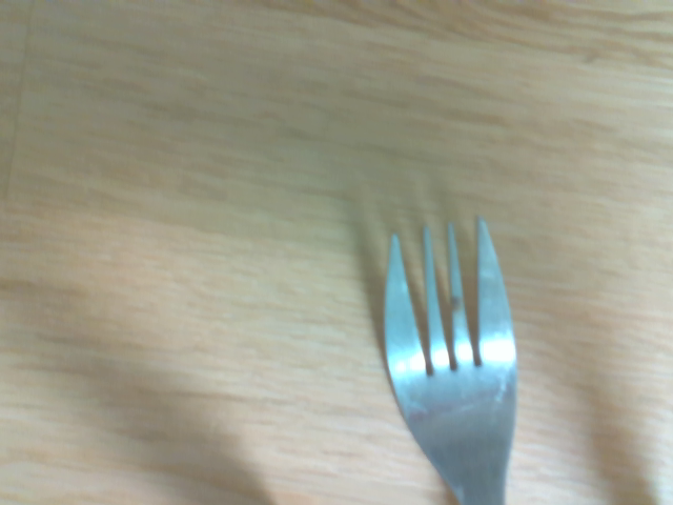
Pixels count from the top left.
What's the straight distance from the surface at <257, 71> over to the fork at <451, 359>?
7.8 centimeters.

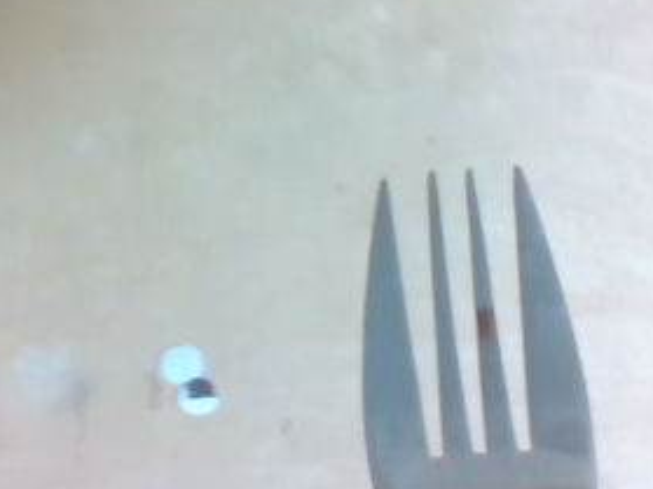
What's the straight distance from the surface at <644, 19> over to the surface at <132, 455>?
14.3 centimeters.

